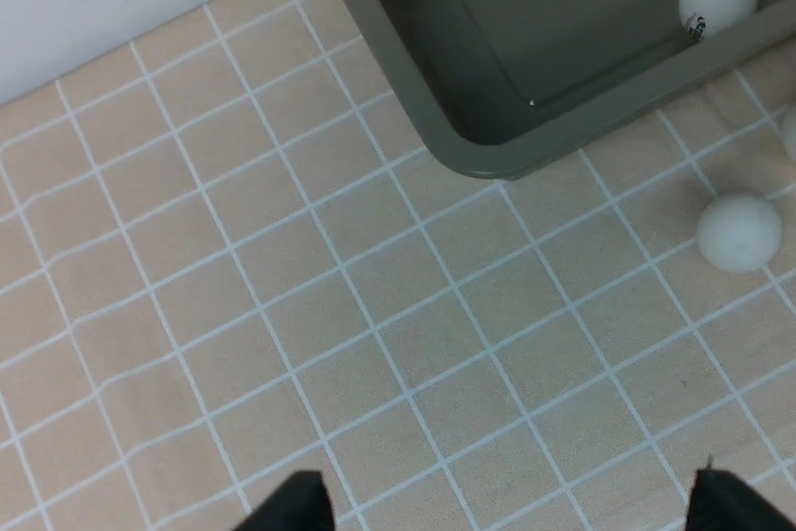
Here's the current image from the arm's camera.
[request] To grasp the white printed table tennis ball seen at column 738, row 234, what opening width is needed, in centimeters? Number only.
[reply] 3.9
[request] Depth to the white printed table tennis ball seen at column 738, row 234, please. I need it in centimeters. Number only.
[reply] 40.6
